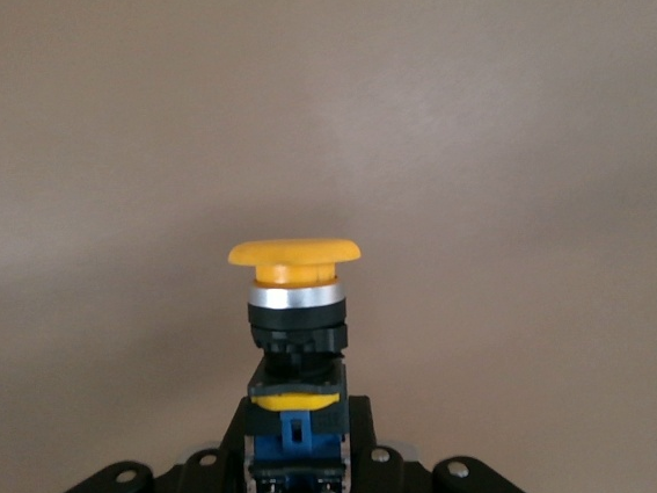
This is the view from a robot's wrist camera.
Looking at pixel column 449, row 237 and the button at column 294, row 325, what sits nearer the lens is the button at column 294, row 325.
In this image, the depth of pixel column 57, row 142 is roughly 36.9 centimeters.
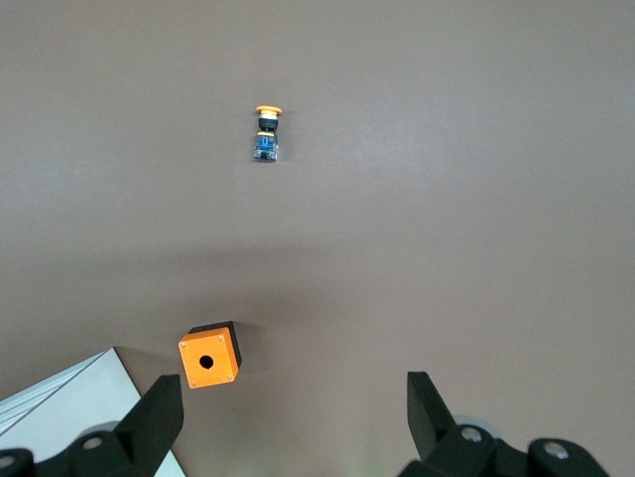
In this image, the depth of the orange cube at column 210, row 355 is roughly 58.6 centimeters.
